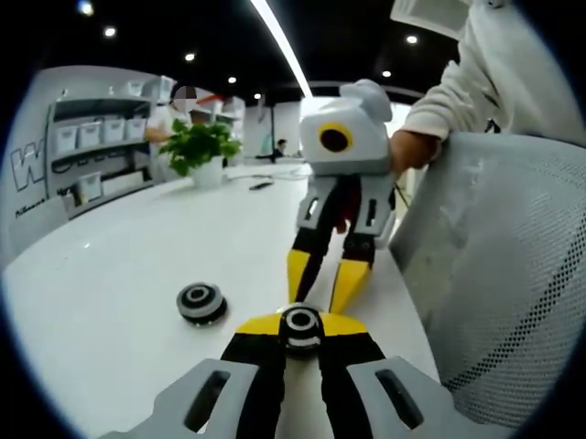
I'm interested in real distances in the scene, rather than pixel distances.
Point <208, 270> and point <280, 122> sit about 5401 millimeters from each other.
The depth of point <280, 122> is 4778 millimeters.
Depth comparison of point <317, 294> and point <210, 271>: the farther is point <210, 271>.
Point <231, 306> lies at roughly 155 millimeters from the camera.
